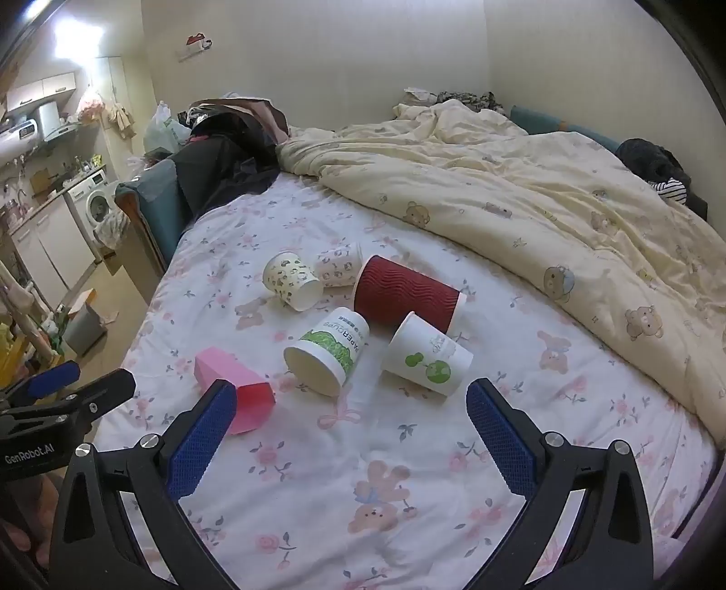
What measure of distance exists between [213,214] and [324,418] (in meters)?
0.613

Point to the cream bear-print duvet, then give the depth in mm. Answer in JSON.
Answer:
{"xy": [522, 190], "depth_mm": 489}

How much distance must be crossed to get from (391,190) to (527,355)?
0.406m

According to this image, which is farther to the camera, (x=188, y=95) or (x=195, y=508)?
(x=188, y=95)

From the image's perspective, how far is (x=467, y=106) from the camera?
1125 mm

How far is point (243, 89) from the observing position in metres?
1.141

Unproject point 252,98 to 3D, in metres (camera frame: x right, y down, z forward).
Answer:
(-0.466, -0.954, 0.993)

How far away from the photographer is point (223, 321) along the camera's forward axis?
39.3 centimetres

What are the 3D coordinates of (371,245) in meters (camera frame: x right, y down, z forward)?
(0.036, -0.104, 0.508)

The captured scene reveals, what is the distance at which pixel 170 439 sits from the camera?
0.064 meters

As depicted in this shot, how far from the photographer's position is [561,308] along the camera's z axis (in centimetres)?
31.9

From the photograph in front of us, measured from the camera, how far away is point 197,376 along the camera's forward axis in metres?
0.285

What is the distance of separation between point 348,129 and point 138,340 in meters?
1.240

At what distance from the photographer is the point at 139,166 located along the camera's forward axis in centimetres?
68.3

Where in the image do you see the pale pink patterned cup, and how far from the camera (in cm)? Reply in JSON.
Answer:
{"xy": [338, 267], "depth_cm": 39.8}

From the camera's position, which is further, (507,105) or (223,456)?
(507,105)

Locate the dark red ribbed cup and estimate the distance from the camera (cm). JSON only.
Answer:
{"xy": [405, 295], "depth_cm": 32.1}

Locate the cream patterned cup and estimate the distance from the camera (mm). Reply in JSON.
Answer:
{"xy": [293, 281], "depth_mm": 370}

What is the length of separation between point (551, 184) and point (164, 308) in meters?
0.840

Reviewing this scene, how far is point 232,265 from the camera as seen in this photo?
0.494 m

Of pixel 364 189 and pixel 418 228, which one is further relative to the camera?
pixel 364 189
